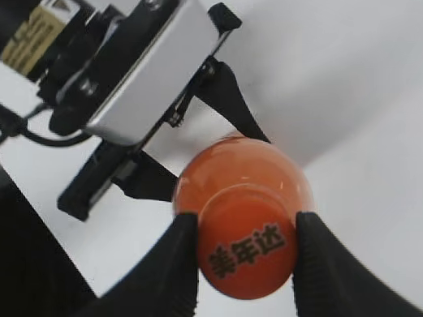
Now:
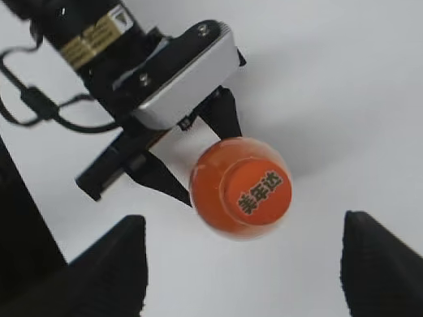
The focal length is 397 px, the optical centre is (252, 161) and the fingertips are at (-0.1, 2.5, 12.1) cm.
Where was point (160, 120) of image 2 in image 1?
[123, 135]
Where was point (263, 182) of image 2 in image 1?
[256, 237]
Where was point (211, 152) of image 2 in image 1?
[198, 161]
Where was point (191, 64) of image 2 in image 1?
[146, 54]
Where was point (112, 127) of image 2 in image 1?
[84, 138]
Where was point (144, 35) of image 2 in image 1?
[100, 17]
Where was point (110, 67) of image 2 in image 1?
[60, 69]
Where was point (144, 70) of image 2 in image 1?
[86, 74]
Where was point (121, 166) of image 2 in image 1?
[108, 177]
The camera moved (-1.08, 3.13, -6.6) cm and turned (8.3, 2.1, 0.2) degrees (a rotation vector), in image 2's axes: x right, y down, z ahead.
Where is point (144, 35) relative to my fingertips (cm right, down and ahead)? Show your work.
Match in image 1: (100, 17)
Lens distortion: small
With the camera's turn undone = (100, 17) rotated by (-8.3, -2.1, -0.2) degrees = (89, 78)
Disparity in x = 89 - 144 = -55 px
Pixels from centre = 89 - 252 = -163 px
Depth = (focal length × move right - pixels from centre × move ahead) / disparity = (397 × (-1.08) - (-163) × (-6.6)) / (-55) = (-428.76 - 1075.8) / (-55) = -1504.56 / (-55) = 27.4 cm
Right of the camera = (x - centre x) × depth / focal length = (144 - 252) × 27.4 / 397 = -7.5 cm
Down from the camera = (y - centre y) × depth / focal length = (35 - 161) × 27.4 / 397 = -8.7 cm
From the fingertips = (right, down, depth) - fingertips = (-7.5, -8.7, 27.4) - (-0.1, 2.5, 12.1) = (-7.4, -11.2, 15.3) cm
Between the fingers? no
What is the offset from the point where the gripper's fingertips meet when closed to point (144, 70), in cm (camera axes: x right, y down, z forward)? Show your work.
Match in image 1: (86, 74)
Lens distortion: small
With the camera's turn undone = (86, 74) rotated by (-8.3, -2.1, -0.2) degrees = (72, 133)
Disparity in x = 72 - 144 = -72 px
Pixels from centre = 72 - 252 = -180 px
Depth = (focal length × move right - pixels from centre × move ahead) / disparity = (397 × (-1.08) - (-180) × (-6.6)) / (-72) = (-428.76 - 1188) / (-72) = -1616.76 / (-72) = 22.5 cm
Right of the camera = (x - centre x) × depth / focal length = (144 - 252) × 22.5 / 397 = -6.1 cm
Down from the camera = (y - centre y) × depth / focal length = (70 - 161) × 22.5 / 397 = -5.2 cm
From the fingertips = (right, down, depth) - fingertips = (-6.1, -5.2, 22.5) - (-0.1, 2.5, 12.1) = (-6.0, -7.7, 10.4) cm
Between the fingers? no
